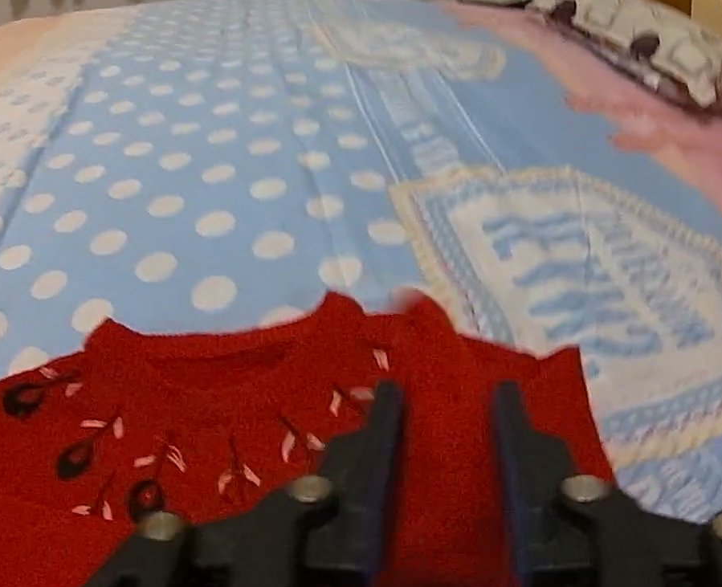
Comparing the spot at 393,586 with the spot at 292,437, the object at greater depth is the spot at 292,437.
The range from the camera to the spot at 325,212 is 0.387 meters.
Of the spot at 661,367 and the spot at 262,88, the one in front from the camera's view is the spot at 661,367.
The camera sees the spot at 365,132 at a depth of 0.488 meters.
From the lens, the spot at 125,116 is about 0.494 meters away.
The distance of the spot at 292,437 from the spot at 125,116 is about 0.440 meters.
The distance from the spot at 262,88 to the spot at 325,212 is 0.271 meters.
